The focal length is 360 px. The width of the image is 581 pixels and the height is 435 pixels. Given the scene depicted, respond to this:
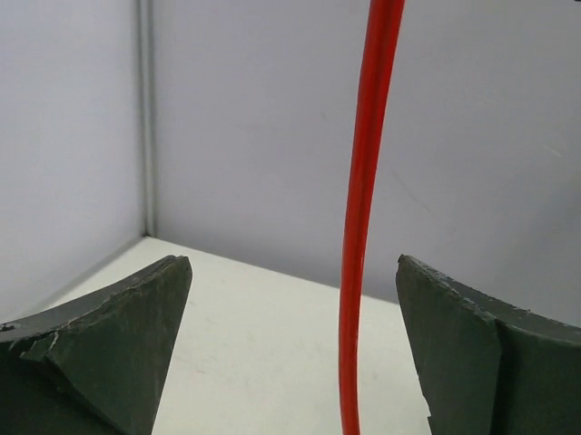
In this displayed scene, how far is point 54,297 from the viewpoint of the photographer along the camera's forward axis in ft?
2.000

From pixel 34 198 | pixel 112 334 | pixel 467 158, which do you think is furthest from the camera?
pixel 467 158

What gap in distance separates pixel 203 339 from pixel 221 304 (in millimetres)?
90

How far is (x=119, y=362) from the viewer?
0.093 meters

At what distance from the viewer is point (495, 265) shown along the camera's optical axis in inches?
26.95

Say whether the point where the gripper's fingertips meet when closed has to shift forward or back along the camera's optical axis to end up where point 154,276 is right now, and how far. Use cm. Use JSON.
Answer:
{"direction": "back", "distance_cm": 3.4}

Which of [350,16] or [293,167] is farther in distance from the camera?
[293,167]

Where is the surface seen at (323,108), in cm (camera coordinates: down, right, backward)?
(-20.6, 6.0, -64.9)

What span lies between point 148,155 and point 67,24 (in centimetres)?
28.6

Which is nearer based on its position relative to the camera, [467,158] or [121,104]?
[467,158]

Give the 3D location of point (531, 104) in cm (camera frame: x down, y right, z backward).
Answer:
(-18.7, 38.5, -56.3)

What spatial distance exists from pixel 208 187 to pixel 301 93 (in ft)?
0.931

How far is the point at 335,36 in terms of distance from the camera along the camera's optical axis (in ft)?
1.957

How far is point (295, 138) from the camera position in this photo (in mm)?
683

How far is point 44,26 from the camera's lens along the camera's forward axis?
49.5cm

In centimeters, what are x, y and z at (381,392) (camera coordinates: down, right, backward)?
(25.2, 13.3, -51.8)

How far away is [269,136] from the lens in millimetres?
695

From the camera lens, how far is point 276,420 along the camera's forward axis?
0.457m

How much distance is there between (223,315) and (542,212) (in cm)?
59.0

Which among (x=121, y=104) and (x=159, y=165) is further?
(x=159, y=165)

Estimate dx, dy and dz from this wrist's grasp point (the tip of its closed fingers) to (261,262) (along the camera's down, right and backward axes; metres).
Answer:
(0.076, -0.066, -0.665)

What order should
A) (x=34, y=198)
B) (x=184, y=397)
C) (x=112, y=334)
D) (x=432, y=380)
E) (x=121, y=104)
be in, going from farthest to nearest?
(x=121, y=104)
(x=34, y=198)
(x=184, y=397)
(x=432, y=380)
(x=112, y=334)

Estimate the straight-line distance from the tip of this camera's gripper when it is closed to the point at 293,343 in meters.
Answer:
0.469

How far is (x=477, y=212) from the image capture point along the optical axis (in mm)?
653

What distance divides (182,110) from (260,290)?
39.4 centimetres

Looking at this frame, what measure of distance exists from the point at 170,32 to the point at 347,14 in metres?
0.330

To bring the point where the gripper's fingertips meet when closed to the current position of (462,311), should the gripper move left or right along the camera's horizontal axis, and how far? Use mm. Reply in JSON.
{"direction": "right", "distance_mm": 44}
